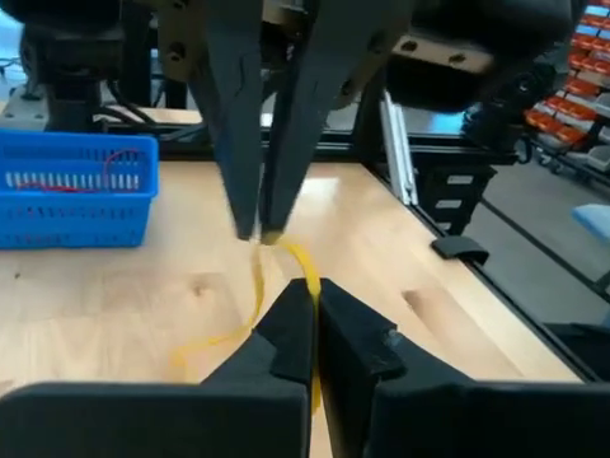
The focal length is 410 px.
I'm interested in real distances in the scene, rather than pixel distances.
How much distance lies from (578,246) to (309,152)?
2587mm

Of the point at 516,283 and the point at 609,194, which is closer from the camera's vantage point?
the point at 516,283

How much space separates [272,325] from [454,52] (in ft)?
0.44

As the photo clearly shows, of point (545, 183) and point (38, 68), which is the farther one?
point (545, 183)

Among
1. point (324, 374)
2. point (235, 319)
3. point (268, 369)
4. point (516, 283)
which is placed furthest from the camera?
point (516, 283)

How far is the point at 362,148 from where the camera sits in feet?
1.83

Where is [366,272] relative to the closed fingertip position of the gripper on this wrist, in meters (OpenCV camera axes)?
(0.052, 0.019, 0.260)

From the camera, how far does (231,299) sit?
30.9 cm

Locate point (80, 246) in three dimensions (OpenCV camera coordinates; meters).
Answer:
(-0.180, 0.014, 0.316)

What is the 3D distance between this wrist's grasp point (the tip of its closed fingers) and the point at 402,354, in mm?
45

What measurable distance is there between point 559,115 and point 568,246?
1510 mm

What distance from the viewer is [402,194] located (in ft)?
1.64

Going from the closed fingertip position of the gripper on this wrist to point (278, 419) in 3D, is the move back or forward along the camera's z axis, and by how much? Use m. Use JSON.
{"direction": "back", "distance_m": 0.075}

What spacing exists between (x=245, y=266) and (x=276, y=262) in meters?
0.03

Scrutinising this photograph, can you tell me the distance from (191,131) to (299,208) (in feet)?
0.53

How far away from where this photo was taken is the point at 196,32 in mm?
129

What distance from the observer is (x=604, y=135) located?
3.02 metres

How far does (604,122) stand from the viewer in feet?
9.93

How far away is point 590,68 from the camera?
309.1 centimetres

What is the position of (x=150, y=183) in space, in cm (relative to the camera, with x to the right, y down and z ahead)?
(-12.4, -3.6, 32.2)

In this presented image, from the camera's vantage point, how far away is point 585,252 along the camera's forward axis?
221.4cm

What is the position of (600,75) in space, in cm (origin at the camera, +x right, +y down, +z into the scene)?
(205.8, -107.1, 303.5)

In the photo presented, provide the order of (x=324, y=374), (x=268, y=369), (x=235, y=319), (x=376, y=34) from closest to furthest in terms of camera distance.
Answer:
(x=268, y=369)
(x=324, y=374)
(x=376, y=34)
(x=235, y=319)

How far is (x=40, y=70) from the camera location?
0.39 metres

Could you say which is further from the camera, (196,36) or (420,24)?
(420,24)

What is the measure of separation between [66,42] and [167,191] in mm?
169

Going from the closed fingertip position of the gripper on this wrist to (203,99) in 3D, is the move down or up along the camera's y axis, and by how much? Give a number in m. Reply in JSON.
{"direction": "up", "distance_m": 0.065}
